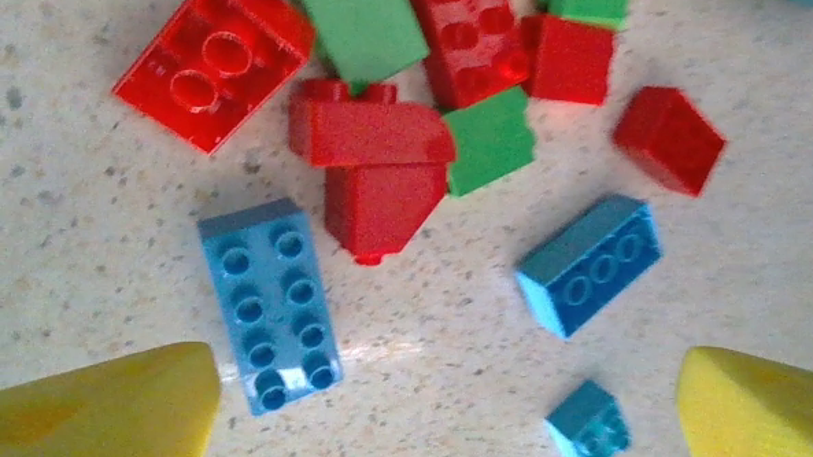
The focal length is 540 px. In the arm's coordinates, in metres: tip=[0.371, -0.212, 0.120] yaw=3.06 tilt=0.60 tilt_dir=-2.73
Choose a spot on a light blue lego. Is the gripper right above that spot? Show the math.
Light blue lego: pixel (257, 249)
Where the gripper would land: (305, 240)
Offset right in the picture ≈ -0.014 m
Offset up in the picture ≈ -0.002 m
Picture right, in the arm's axes = (cos(yaw), sin(yaw)) = (cos(3.06), sin(3.06)) = (-0.997, 0.082)
Picture up, in the arm's axes = (-sin(yaw), cos(yaw)) = (-0.082, -0.997)
Move = offset right · picture right + offset up · picture up = -0.014 · (-0.997, 0.082) + (-0.002) · (-0.082, -0.997) = (0.014, 0.001) m
Target = tip + move = (0.371, -0.212) + (0.014, 0.001) = (0.385, -0.211) m
Length of the move = √(0.014² + 0.001²) = 0.014 m
Lined up (within 0.02 m)? 0.014 < 0.02, so yes
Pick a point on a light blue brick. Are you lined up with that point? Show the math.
Light blue brick: pixel (590, 431)
Where the gripper would land: (305, 240)
Offset right in the picture ≈ 0.133 m
Offset up in the picture ≈ -0.120 m
Picture right, in the arm's axes = (cos(yaw), sin(yaw)) = (cos(3.06), sin(3.06)) = (-0.997, 0.082)
Picture up, in the arm's axes = (-sin(yaw), cos(yaw)) = (-0.082, -0.997)
Move = offset right · picture right + offset up · picture up = 0.133 · (-0.997, 0.082) + (-0.120) · (-0.082, -0.997) = (-0.123, 0.131) m
Target = tip + move = (0.371, -0.212) + (-0.123, 0.131) = (0.248, -0.081) m
Length of the move = √((-0.123)² + 0.131²) = 0.180 m
Lined up (within 0.02 m)? 0.180 ≥ 0.02, so no
